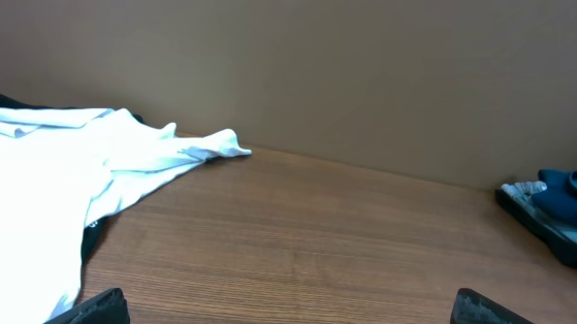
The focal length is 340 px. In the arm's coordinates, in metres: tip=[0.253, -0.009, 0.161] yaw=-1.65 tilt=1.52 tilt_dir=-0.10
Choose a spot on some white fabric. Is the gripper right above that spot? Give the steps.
White fabric: pixel (61, 165)
Going straight down, the gripper lands: below the picture
Error right in the picture ~ -0.241 m
Error up in the picture ~ 0.288 m
Picture right, in the arm's axes = (cos(yaw), sin(yaw)) = (cos(-1.65), sin(-1.65)) = (-0.079, -0.997)
Picture up, in the arm's axes = (-sin(yaw), cos(yaw)) = (0.997, -0.079)
Move = error right * picture right + error up * picture up = -0.241 * (-0.079, -0.997) + 0.288 * (0.997, -0.079) = (0.306, 0.218) m
New position = tip + move = (0.253, -0.009) + (0.306, 0.218) = (0.559, 0.209) m
Distance to move = sqrt(0.306**2 + 0.218**2) = 0.376 m
Lined up (within 0.02 m)? 0.376 >= 0.02, so no
